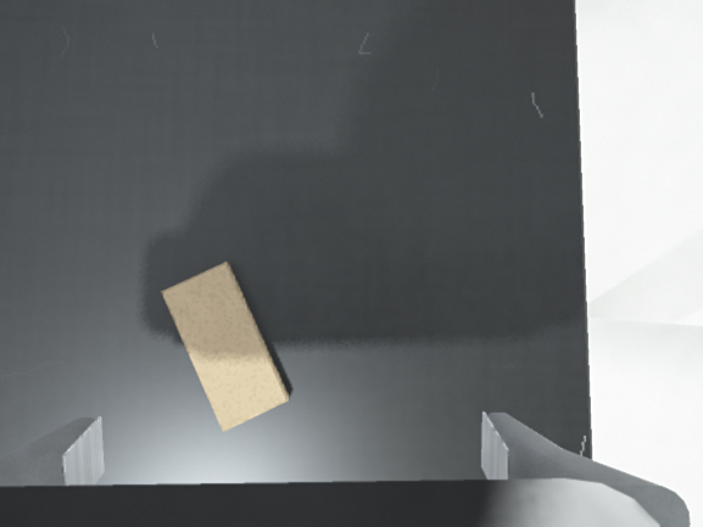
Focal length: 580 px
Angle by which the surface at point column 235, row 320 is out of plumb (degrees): 90
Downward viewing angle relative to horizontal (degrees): 85
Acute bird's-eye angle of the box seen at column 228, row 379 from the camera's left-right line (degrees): 65
